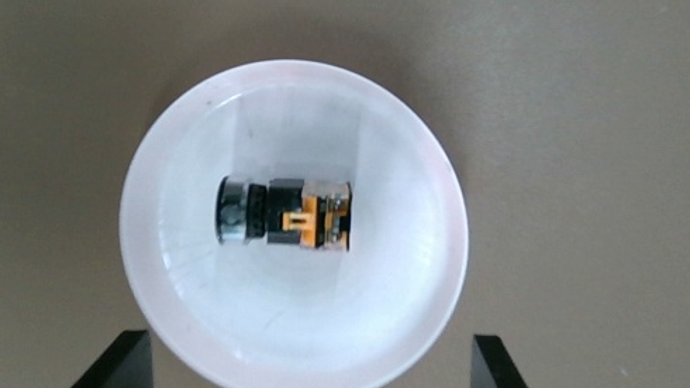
Need the left-right offset of the switch wrt the fingertips. (in cm) Round it. Answer: About 2 cm to the left.
Does the plate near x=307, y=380 lie left or right of the jaws? Answer: My answer: left.
Distance from the jaw tips to the plate along the approach axis (cm)? Round it. Answer: About 13 cm, forward only.
how far ahead along the gripper direction is the switch
(in cm) Round it. Answer: 11 cm in the pointing direction.
vertical offset of the plate from the tool axis in the tool frame (cm)? Round it. Answer: Around 8 cm down, I think.
